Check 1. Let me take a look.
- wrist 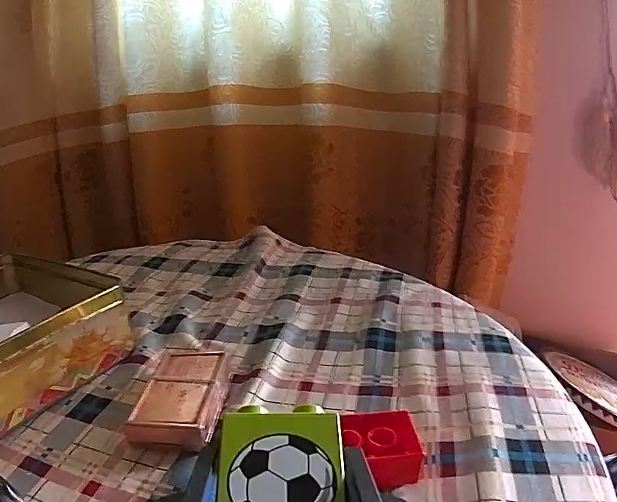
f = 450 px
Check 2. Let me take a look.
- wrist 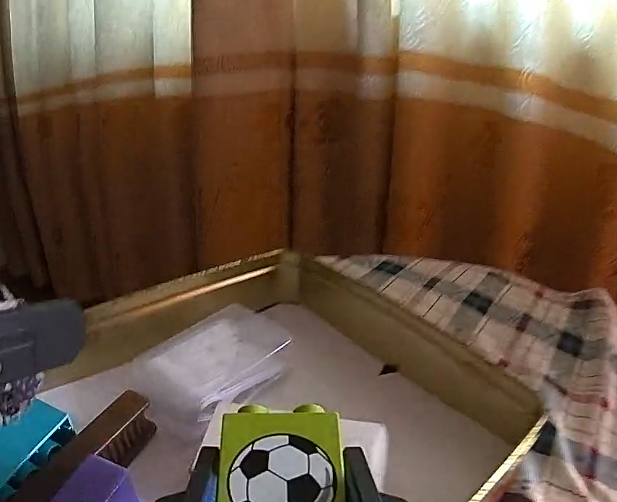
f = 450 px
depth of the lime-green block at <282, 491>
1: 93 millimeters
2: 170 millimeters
1: 93 millimeters
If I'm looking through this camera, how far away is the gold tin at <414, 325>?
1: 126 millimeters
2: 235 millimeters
2: 235 millimeters
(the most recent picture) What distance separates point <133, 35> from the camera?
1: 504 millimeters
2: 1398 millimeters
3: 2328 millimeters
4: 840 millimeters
4: 840 millimeters
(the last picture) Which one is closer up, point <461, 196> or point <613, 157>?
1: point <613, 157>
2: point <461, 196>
1: point <613, 157>
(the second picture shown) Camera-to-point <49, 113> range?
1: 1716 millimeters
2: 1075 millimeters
2: 1075 millimeters
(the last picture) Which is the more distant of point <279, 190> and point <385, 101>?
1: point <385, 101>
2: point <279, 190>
2: point <279, 190>
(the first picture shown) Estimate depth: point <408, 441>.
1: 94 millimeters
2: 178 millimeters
2: 178 millimeters
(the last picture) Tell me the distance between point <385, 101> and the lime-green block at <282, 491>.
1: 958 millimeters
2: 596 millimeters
2: 596 millimeters
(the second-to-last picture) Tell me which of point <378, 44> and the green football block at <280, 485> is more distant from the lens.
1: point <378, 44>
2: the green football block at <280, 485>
1: point <378, 44>
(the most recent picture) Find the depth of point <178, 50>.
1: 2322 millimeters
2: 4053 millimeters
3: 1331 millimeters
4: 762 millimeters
4: 762 millimeters
